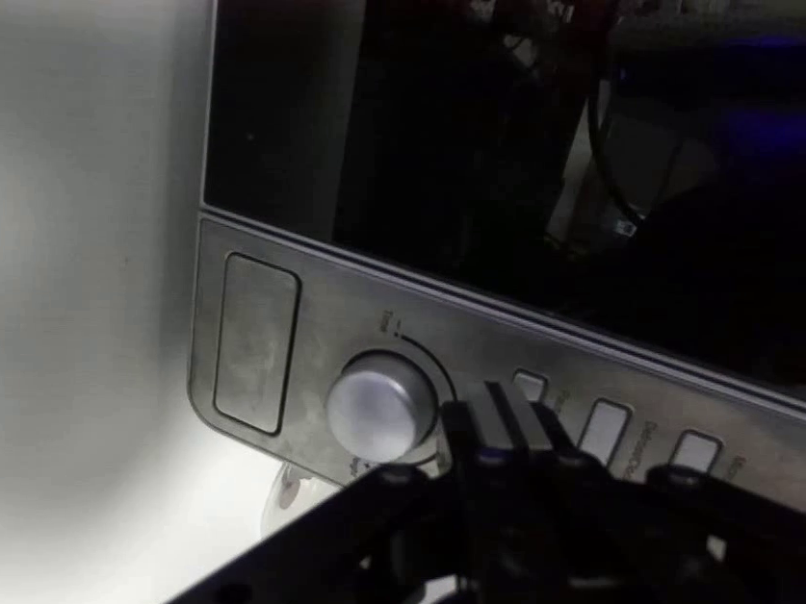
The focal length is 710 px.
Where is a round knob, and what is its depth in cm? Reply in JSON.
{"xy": [380, 397], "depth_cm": 20.0}
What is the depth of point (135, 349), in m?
0.234
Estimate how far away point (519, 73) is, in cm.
16.4
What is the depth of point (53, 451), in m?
0.215
